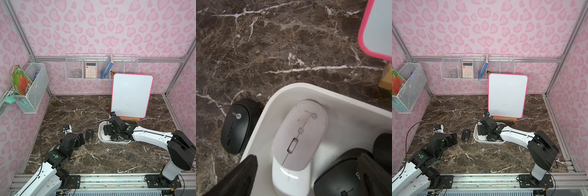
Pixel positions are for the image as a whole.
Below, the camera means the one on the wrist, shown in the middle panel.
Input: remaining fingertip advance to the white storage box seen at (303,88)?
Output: Something like 72mm.
